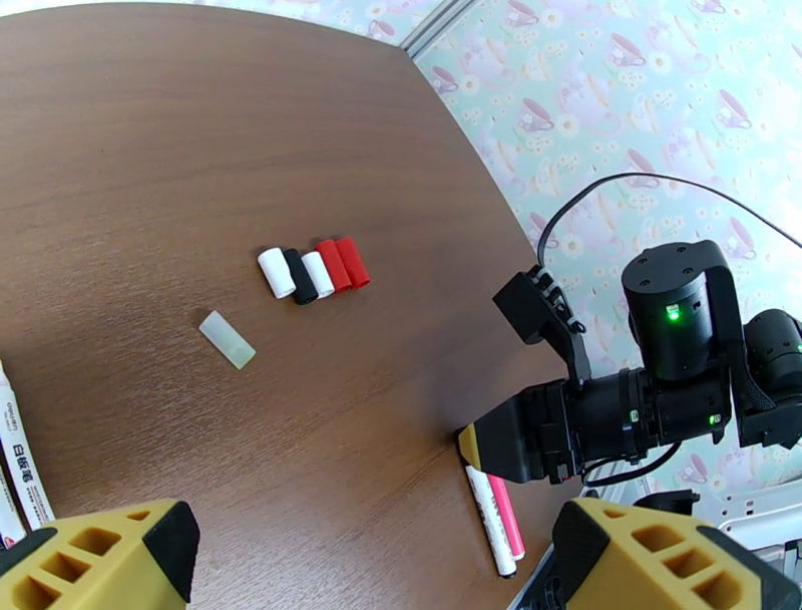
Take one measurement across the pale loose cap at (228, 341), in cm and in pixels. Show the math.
Physical size ≈ 3.6 cm
Edge pixels: (205, 318), (248, 361)
Size in pixels = √((248 - 205)² + (361 - 318)²) = 61 px
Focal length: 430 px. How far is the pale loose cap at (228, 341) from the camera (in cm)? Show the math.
Depth = focal length · physical size / size in pixels = 430 · 3.6 / 61 = 25.4 cm
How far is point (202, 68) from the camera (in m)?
0.315
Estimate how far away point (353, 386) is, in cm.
29.1
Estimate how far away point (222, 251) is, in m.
0.266
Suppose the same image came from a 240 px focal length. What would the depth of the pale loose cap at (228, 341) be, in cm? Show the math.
Depth = focal length · physical size / size in pixels = 240 · 3.6 / 61 = 14.2 cm
